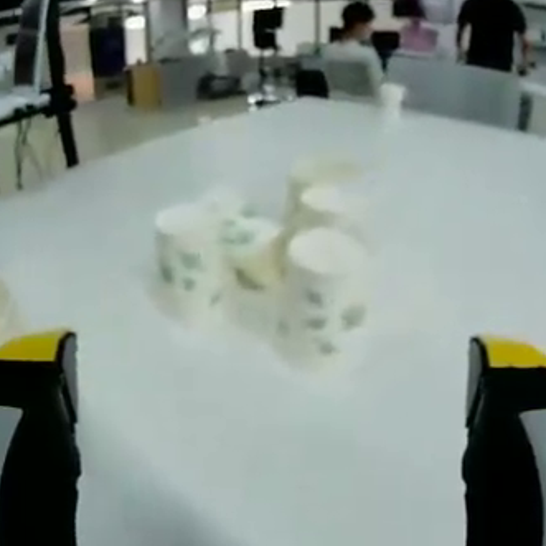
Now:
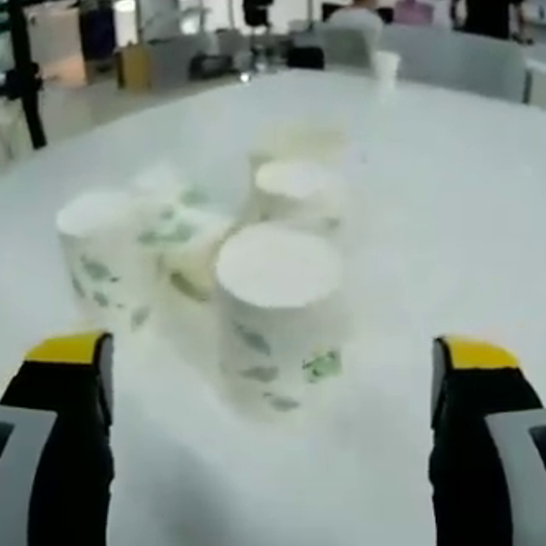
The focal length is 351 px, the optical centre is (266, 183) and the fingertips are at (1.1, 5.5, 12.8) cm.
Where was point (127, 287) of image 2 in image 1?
[208, 276]
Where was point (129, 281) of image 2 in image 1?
[210, 271]
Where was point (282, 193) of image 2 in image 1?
[327, 210]
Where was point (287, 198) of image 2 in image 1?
[330, 213]
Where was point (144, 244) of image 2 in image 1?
[218, 245]
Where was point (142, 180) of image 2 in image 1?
[210, 196]
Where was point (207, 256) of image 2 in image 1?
[263, 256]
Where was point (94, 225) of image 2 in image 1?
[186, 228]
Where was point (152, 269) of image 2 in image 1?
[223, 265]
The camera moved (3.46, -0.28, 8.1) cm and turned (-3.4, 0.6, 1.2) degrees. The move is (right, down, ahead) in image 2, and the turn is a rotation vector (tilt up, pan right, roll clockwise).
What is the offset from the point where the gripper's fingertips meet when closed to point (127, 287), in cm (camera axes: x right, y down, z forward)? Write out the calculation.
In image 1: (208, 276)
Lens distortion: too large to triangulate
Depth ≈ 18.0 cm
Right of the camera ≈ -7.8 cm
Down from the camera ≈ 5.9 cm
Offset = (right, down, depth) − fingertips = (-7.8, 5.9, 18.0) − (1.1, 5.5, 12.8) = (-8.9, 0.4, 5.2) cm
Between the fingers? no
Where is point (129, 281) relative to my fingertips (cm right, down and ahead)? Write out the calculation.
In image 1: (210, 271)
Lens distortion: too large to triangulate
Depth ≈ 18.0 cm
Right of the camera ≈ -7.6 cm
Down from the camera ≈ 5.5 cm
Offset = (right, down, depth) − fingertips = (-7.6, 5.5, 18.0) − (1.1, 5.5, 12.8) = (-8.7, 0.0, 5.2) cm
Between the fingers? no
